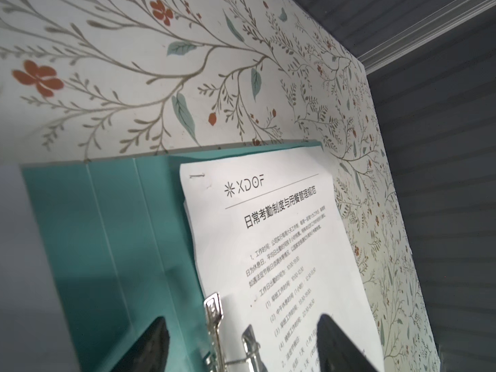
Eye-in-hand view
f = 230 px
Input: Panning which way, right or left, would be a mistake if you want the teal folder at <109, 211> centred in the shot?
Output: right
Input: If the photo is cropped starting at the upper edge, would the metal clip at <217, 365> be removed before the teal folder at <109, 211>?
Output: no
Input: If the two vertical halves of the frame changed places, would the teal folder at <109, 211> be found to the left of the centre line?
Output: no
